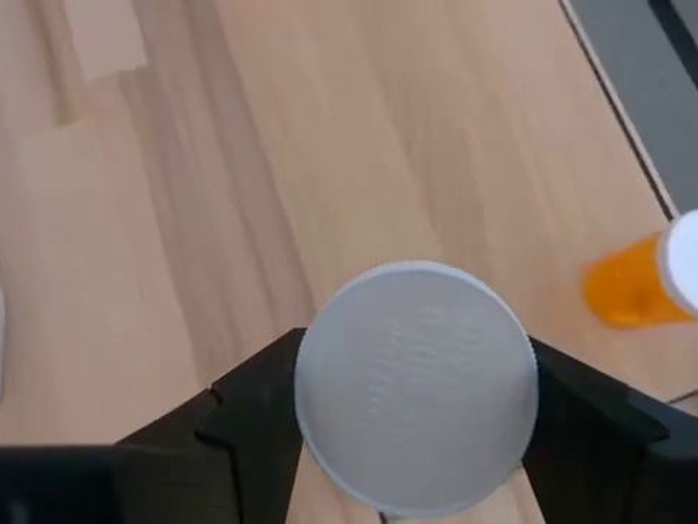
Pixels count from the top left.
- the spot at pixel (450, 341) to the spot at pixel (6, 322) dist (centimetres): 28
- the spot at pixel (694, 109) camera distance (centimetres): 130
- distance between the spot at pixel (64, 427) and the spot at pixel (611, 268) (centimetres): 30
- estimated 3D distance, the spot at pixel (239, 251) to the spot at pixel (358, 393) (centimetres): 21
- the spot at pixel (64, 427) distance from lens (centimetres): 26
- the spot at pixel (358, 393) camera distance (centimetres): 9
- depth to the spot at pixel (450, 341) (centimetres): 9
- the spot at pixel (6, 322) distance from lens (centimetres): 27
